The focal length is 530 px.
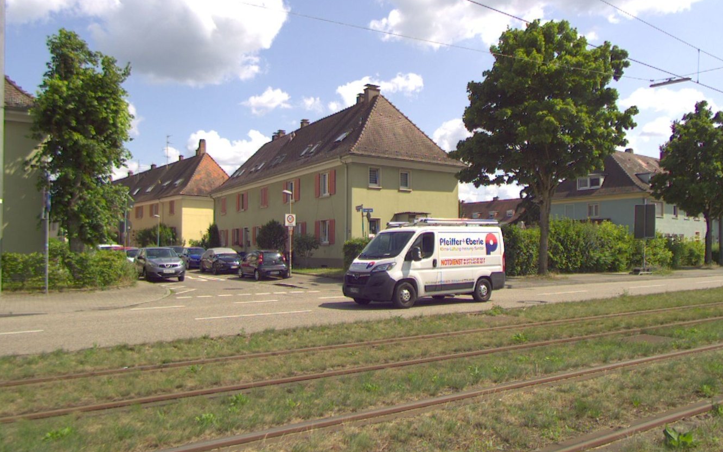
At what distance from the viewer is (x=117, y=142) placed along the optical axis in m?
20.6

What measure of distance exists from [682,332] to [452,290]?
268 inches

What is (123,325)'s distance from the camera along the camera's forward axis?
423 inches

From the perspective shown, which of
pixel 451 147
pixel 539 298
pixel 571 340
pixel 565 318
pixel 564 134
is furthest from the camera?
pixel 451 147

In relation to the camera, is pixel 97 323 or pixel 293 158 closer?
pixel 97 323

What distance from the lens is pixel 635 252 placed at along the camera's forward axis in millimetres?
36037

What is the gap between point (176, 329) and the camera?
10.2 m

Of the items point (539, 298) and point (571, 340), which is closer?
point (571, 340)

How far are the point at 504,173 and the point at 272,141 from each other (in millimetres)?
25773

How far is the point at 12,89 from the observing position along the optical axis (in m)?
20.7

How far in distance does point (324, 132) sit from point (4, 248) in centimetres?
2117

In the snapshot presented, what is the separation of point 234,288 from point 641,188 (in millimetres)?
42074

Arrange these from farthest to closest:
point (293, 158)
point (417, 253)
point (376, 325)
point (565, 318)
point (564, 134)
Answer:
point (293, 158)
point (564, 134)
point (417, 253)
point (565, 318)
point (376, 325)

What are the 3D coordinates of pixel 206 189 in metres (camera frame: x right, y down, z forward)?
(-16.81, -3.81, 57.52)

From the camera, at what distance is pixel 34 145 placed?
20594mm

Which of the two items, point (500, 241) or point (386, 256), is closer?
point (386, 256)

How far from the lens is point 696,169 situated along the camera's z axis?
140ft

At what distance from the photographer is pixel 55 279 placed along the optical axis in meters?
17.6

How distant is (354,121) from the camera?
33.5 m

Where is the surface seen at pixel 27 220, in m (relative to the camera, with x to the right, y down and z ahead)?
(-12.97, -0.20, 20.41)

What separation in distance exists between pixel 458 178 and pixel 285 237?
14089 millimetres

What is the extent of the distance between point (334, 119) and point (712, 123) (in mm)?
29031

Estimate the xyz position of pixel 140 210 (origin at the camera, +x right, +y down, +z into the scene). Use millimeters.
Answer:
(-26688, -1841, 63739)
